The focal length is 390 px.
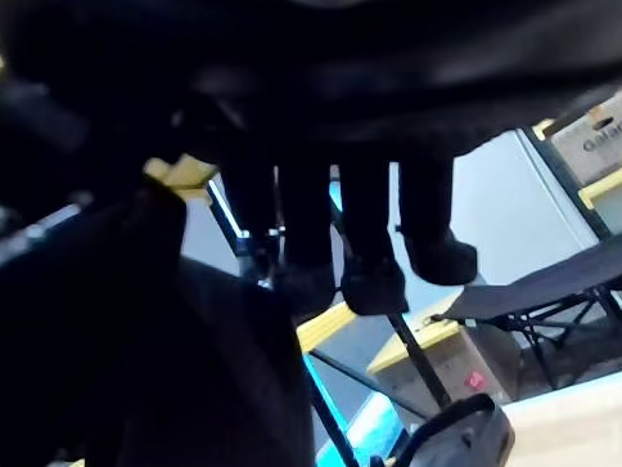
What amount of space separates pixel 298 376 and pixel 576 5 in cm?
7.6

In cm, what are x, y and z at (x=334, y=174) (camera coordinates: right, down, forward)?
(0.7, -1.7, 11.1)

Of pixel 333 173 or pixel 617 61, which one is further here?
pixel 333 173

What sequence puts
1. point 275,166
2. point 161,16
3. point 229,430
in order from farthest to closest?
point 275,166, point 229,430, point 161,16

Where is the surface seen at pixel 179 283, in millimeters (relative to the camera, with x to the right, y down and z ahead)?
(-25, 9, 71)

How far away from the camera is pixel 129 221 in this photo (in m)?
0.061

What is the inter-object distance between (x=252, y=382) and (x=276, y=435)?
11 mm

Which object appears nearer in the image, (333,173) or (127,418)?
(127,418)

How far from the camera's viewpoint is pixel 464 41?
0.053 metres

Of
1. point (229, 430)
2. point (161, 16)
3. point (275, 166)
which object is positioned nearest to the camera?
point (161, 16)

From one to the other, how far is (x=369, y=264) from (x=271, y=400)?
2.03 inches

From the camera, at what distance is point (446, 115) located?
6.2 centimetres

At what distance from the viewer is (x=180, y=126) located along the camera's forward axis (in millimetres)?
62

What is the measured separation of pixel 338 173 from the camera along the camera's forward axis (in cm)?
10.8

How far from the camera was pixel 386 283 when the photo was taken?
116mm

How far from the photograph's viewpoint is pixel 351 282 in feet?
0.376

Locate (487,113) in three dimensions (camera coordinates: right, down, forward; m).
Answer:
(0.027, -0.019, 0.062)

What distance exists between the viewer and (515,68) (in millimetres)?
56

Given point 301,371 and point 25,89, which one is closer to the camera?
point 25,89

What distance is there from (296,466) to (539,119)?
0.077 meters

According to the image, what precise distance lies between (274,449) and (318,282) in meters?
0.047

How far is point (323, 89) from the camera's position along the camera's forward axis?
5.7 centimetres
